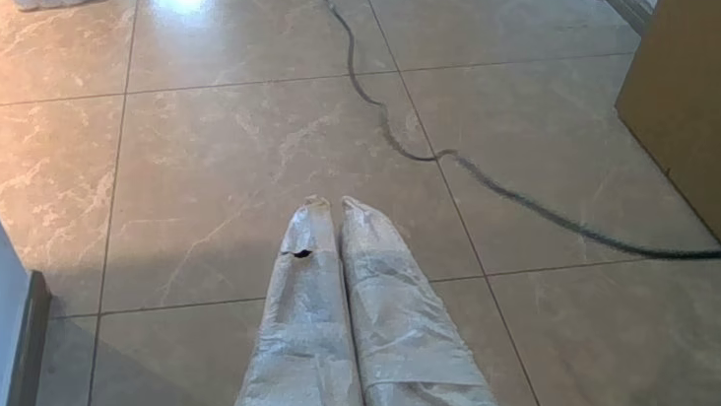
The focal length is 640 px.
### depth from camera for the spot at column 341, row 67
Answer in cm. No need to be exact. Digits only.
147

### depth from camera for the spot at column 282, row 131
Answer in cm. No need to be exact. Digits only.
129

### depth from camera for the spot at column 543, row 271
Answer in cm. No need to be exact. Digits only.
105

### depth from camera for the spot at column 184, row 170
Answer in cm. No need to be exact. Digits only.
118

